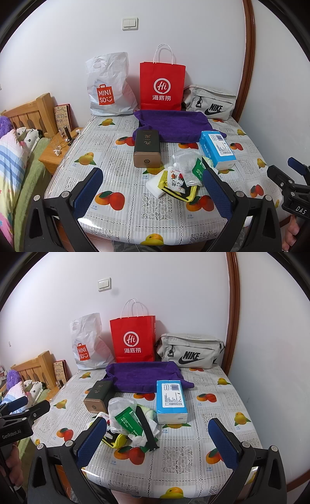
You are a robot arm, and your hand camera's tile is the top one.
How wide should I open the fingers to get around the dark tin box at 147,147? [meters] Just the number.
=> 0.078
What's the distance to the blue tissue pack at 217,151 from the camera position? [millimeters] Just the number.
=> 355
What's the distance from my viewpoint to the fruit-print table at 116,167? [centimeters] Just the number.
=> 36.0
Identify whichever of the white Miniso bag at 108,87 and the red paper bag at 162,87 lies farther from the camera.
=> red paper bag
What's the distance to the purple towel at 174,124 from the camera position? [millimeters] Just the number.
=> 569
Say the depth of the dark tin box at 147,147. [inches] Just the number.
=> 13.9
